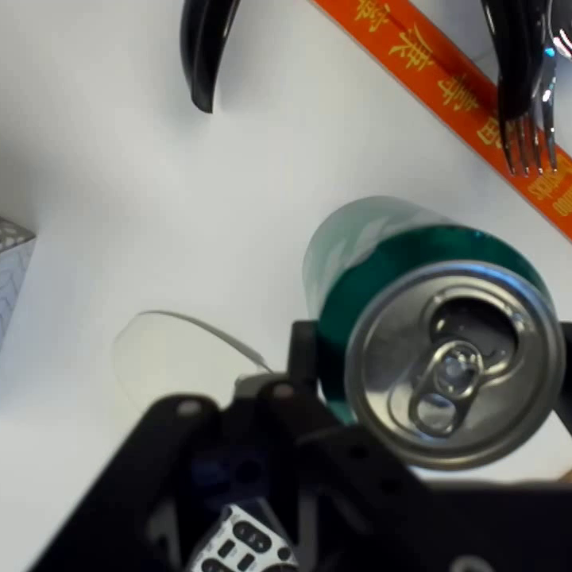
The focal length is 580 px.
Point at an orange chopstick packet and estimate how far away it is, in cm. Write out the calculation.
Location: (445, 95)
Endpoints: (455, 133), (496, 90)
Span in pixels = sqrt((496 - 455)^2 + (133 - 90)^2) = 59 px
Physical span: about 2.6 cm
Depth = focal length * physical span / span in pixels = 580 * 2.6 / 59 = 25.6 cm
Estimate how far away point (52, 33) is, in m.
0.274
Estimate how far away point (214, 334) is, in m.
0.304
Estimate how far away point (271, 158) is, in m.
0.283
